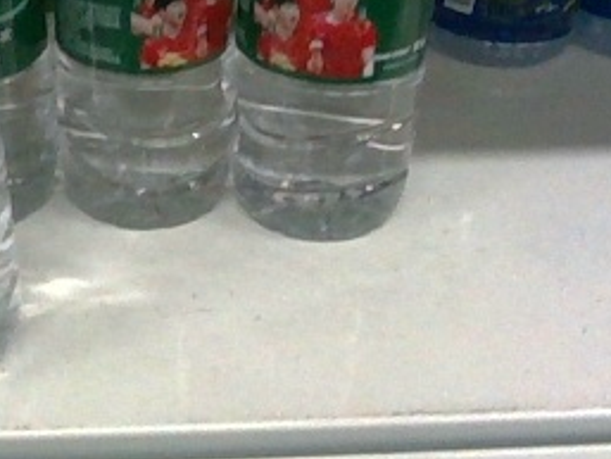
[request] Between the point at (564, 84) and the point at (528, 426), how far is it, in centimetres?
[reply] I get 21.6cm.
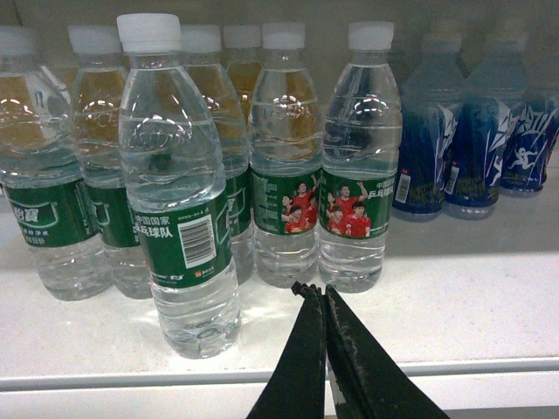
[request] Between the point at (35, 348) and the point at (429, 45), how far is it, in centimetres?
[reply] I get 46.8cm.
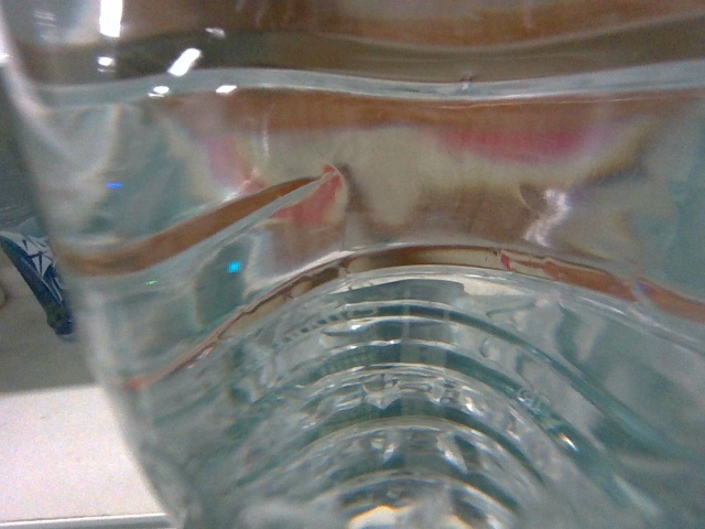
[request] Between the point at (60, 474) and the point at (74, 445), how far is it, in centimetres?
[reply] I get 2.6cm.
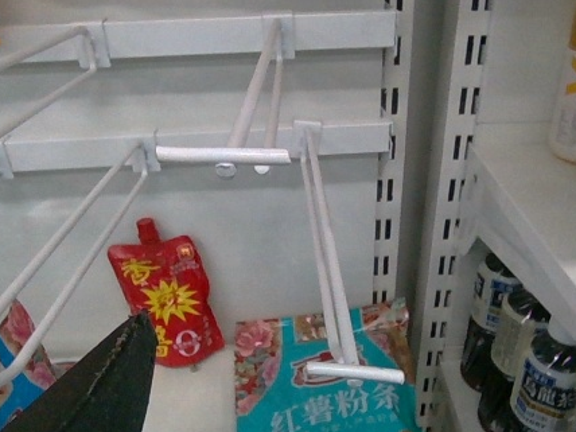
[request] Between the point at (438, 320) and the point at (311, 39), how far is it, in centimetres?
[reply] I get 38.5cm.
